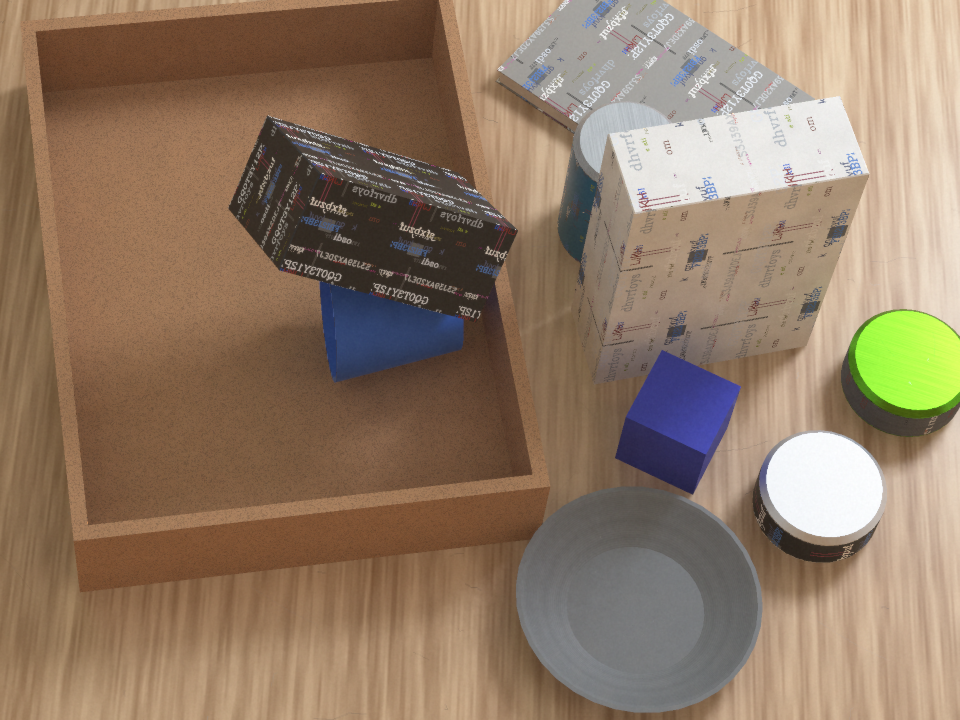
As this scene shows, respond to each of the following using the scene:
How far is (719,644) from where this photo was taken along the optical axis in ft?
5.620

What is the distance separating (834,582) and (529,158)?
38.1 cm

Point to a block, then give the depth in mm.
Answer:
(677,422), 1739 mm

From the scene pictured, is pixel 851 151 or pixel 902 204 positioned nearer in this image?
pixel 851 151

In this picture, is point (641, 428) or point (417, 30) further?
point (417, 30)

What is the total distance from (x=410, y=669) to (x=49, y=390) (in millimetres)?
311

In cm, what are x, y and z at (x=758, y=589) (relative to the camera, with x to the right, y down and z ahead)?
(18.0, 14.8, 172.1)

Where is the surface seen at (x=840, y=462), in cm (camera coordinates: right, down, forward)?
(23.8, 6.8, 175.9)

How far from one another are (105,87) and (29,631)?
0.422 m

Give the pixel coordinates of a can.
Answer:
(819, 496)

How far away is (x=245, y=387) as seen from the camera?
1.789 metres

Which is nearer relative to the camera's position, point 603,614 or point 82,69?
point 603,614

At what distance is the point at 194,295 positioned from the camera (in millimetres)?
1821

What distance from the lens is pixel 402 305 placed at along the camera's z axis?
1742 mm

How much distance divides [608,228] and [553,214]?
186 millimetres

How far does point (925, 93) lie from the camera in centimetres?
195.9

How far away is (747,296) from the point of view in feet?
5.768

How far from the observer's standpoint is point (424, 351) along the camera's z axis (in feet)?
5.780

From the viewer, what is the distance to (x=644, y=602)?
173.2cm
